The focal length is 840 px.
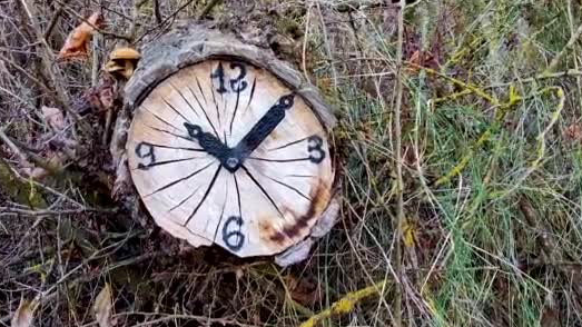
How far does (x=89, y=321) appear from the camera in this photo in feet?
7.19

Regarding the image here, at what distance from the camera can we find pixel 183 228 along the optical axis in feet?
5.90

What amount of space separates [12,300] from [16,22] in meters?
0.84

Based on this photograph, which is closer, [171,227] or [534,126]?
[171,227]

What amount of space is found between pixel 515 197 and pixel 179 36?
94 centimetres

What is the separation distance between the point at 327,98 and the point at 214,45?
0.32m

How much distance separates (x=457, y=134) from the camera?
7.08 feet

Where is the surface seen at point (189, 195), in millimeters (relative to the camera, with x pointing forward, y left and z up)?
(1804, 217, -68)

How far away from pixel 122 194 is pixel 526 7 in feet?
4.08

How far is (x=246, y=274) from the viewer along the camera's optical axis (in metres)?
2.07

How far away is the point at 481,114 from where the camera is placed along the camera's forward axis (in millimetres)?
2175

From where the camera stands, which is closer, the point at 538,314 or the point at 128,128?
the point at 128,128

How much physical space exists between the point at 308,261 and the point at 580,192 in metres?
0.73

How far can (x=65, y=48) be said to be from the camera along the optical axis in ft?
6.80

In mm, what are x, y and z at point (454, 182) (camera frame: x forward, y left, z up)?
(2131, -415, -49)

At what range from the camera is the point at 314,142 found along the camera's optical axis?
1.86 meters

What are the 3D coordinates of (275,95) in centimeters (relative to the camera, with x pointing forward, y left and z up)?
(184, 3, 15)

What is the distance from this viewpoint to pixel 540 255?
7.24 feet

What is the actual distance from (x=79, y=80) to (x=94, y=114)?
0.47m

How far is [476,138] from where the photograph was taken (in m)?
2.17

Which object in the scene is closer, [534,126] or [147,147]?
[147,147]
